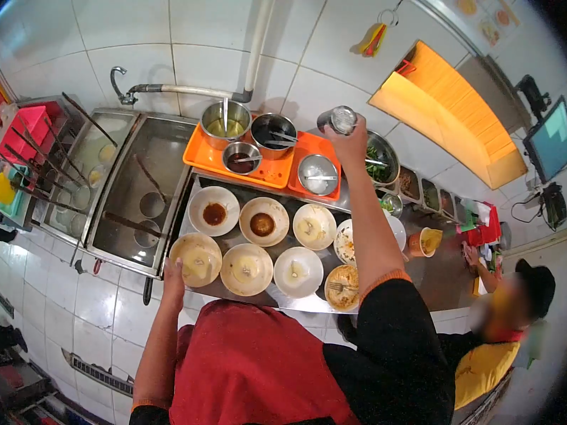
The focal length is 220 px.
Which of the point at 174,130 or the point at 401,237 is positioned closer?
the point at 401,237

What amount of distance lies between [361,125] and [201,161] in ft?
1.576

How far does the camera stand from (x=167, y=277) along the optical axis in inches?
18.29

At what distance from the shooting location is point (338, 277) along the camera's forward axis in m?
0.735

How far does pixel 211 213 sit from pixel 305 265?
0.346 m

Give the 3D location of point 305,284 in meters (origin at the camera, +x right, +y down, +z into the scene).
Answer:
(0.076, 0.241, 0.705)

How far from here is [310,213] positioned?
0.766 meters

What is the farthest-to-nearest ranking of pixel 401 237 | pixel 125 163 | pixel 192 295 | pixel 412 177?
pixel 192 295
pixel 412 177
pixel 401 237
pixel 125 163

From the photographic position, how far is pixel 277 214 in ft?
2.363

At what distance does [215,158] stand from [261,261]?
0.366 meters

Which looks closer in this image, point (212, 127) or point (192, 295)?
point (212, 127)

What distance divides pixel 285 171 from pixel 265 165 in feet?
0.220

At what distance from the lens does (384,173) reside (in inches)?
28.69

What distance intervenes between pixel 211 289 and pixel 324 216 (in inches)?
17.92

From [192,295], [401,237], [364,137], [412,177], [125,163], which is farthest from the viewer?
[192,295]

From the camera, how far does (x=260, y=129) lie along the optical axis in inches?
29.19

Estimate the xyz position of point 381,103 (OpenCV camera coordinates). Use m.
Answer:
(0.348, -0.377, 0.640)

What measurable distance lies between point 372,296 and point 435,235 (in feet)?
2.314

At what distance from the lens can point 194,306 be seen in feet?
4.354

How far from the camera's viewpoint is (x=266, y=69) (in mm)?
561

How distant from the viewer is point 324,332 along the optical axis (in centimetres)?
151.9

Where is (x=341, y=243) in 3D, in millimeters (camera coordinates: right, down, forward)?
(210, 112, 774)

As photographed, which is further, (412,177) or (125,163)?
(412,177)
